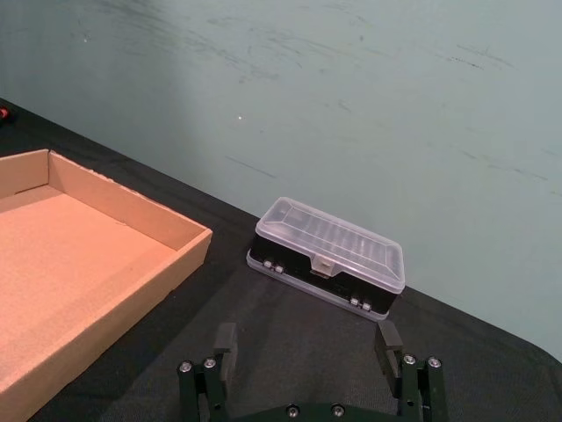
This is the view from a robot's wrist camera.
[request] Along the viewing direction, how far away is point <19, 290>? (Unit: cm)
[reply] Approximately 24.7 centimetres.
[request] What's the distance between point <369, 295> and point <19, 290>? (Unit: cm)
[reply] Approximately 29.1 centimetres.
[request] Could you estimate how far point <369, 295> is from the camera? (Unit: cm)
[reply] Approximately 33.9 centimetres.
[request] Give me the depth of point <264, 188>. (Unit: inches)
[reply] Approximately 29.2 inches.
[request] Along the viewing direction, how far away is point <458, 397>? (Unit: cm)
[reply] Approximately 29.2 centimetres.
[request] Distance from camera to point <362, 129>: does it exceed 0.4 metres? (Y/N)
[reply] Y.
